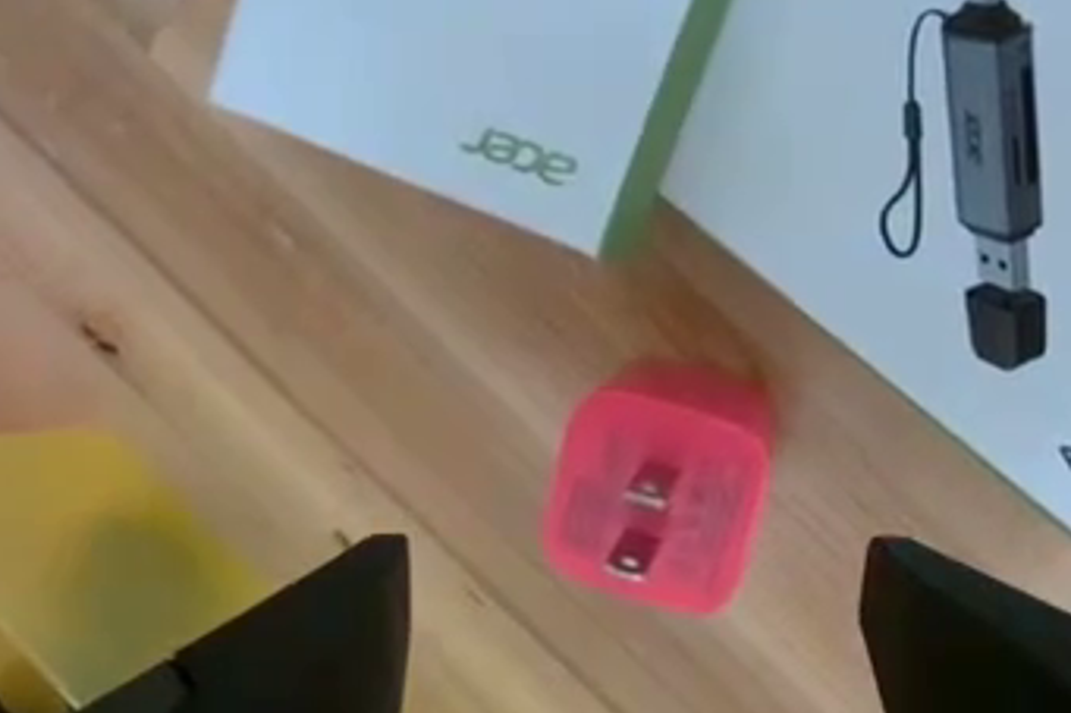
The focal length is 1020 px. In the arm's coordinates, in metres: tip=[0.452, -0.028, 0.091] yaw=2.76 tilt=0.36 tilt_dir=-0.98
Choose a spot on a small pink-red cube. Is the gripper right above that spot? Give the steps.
Small pink-red cube: pixel (654, 488)
Where the gripper would land: (720, 480)
Offset right in the picture ≈ -0.010 m
Offset up in the picture ≈ -0.002 m
Picture right, in the arm's axes = (cos(yaw), sin(yaw)) = (cos(2.76), sin(2.76)) = (-0.928, 0.372)
Picture up, in the arm's axes = (-sin(yaw), cos(yaw)) = (-0.372, -0.928)
Move = offset right × picture right + offset up × picture up = -0.010 × (-0.928, 0.372) + (-0.002) × (-0.372, -0.928) = (0.010, -0.002) m
New position = tip + move = (0.452, -0.028) + (0.010, -0.002) = (0.462, -0.030) m
Length of the move = √(0.010² + (-0.002)²) = 0.010 m
Lined up (within 0.02 m)? 0.010 < 0.02, so yes
